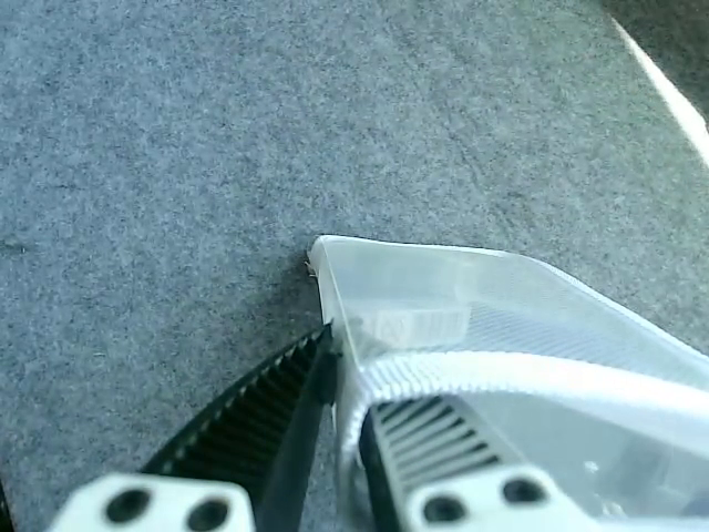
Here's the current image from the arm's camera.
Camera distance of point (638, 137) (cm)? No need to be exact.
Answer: Approx. 36 cm
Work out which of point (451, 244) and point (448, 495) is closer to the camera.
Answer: Point (448, 495)
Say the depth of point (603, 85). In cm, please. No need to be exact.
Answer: Approx. 37 cm
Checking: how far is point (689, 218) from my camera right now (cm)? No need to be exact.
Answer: Approx. 34 cm
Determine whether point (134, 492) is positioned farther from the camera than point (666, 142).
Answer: No
